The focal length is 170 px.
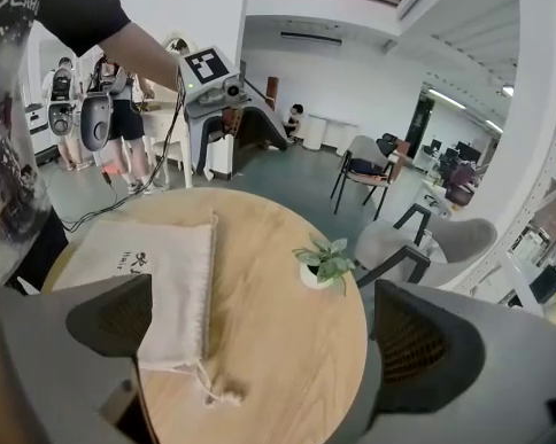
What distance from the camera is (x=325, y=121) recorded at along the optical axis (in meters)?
3.232

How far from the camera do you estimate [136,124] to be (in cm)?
106.3

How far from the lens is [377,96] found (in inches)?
111.77

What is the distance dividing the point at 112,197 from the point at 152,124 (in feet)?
3.046

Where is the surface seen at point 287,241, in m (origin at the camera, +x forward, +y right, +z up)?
(0.377, 0.021, -0.042)

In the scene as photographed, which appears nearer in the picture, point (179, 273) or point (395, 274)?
point (179, 273)

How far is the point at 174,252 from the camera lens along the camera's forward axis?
0.940 ft

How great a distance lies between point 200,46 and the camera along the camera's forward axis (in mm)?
1030

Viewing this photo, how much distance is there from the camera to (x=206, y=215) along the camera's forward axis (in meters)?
0.392

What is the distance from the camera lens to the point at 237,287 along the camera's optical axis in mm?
277

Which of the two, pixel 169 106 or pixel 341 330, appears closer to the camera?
pixel 341 330

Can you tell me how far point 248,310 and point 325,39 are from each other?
390.5 centimetres

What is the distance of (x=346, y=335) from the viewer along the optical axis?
0.242 m

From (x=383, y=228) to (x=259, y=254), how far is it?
0.886 metres

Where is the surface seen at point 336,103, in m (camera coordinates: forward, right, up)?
(3.108, 1.274, 2.418)

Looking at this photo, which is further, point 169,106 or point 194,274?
point 169,106

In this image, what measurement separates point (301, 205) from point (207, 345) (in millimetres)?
1700

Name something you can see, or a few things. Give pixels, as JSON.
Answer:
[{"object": "drawstring", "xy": [207, 388]}]
